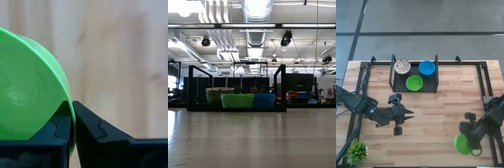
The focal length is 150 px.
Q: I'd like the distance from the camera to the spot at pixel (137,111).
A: 23 cm
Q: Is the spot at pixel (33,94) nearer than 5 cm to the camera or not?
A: No
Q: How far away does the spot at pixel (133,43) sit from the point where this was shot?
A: 23 cm
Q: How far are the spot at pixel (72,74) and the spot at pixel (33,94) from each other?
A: 11 cm
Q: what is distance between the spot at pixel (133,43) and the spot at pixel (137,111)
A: 10 cm
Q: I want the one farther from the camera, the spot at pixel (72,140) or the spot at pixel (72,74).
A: The spot at pixel (72,74)
